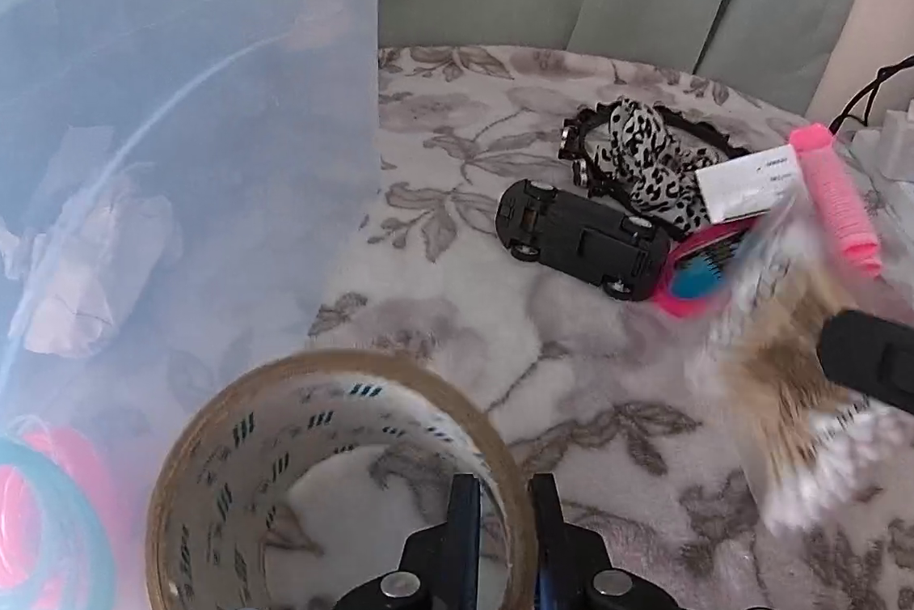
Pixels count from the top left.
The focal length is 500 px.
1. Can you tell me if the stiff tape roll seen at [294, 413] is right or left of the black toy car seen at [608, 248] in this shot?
left
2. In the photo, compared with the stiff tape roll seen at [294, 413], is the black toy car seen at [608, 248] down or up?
up
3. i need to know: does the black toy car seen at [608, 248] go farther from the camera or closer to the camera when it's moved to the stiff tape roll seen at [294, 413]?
closer
